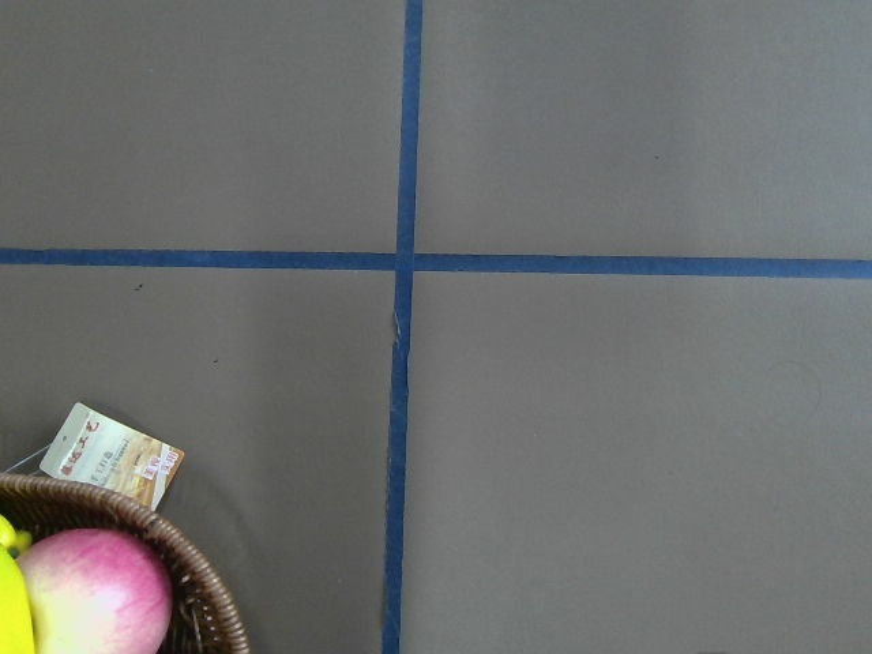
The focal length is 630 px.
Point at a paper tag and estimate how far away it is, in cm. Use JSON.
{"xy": [96, 450], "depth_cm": 36.0}
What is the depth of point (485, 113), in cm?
36.2
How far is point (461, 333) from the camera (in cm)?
35.7
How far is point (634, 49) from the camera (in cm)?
35.5
